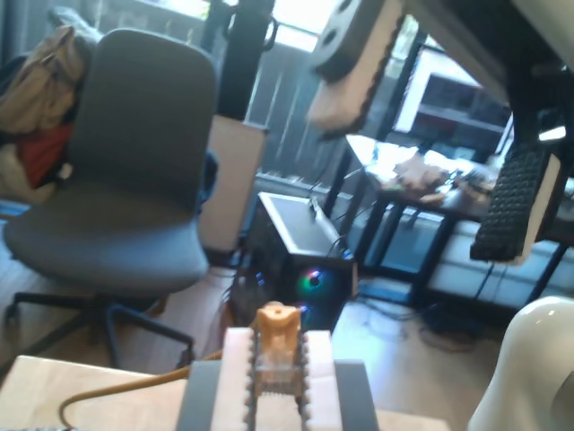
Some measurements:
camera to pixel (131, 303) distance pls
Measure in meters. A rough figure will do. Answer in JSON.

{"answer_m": 1.90}

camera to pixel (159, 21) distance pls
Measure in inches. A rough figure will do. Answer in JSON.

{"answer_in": 110}

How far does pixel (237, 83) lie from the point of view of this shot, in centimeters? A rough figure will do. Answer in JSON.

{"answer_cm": 237}

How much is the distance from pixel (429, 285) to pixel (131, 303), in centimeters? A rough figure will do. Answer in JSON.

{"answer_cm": 169}

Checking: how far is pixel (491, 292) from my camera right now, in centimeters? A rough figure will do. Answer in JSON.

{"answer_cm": 301}

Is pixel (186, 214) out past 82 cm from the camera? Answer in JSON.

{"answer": true}

